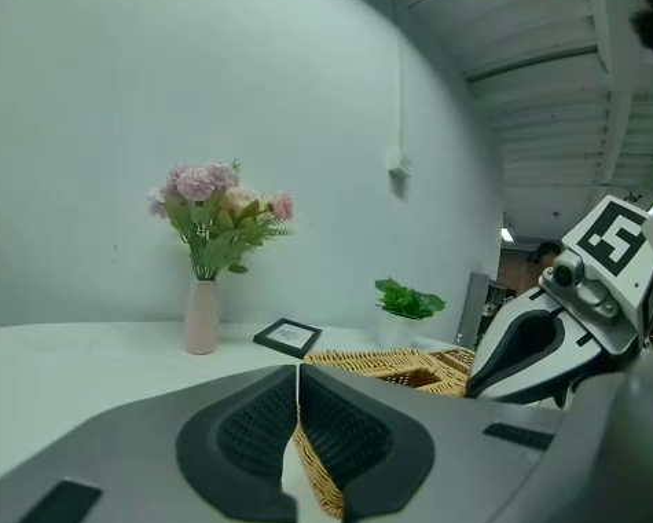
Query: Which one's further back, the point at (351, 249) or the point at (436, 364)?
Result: The point at (351, 249) sits farther back.
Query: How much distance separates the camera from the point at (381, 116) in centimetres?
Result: About 71.6 cm.
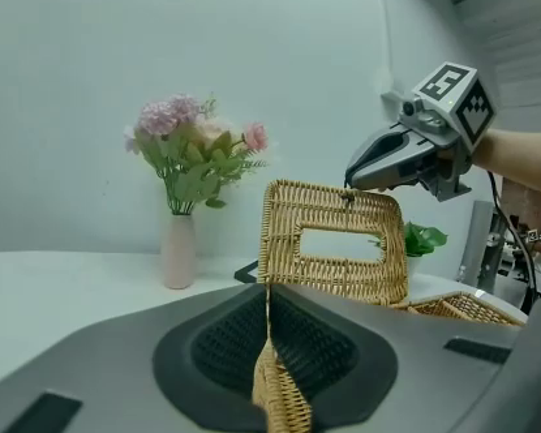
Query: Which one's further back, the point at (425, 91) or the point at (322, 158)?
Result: The point at (322, 158) sits farther back.
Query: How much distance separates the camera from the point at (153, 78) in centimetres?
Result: About 35.4 cm.
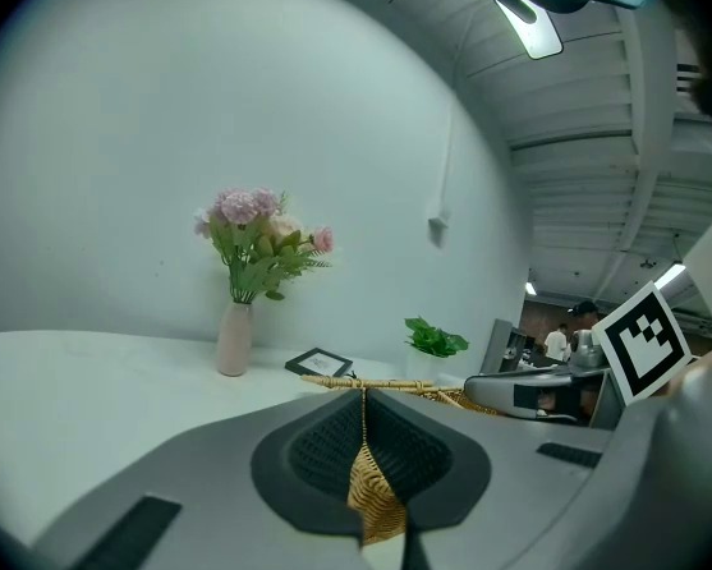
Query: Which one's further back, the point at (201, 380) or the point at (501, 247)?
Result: The point at (501, 247) sits farther back.
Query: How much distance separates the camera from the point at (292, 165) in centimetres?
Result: About 45.8 cm.
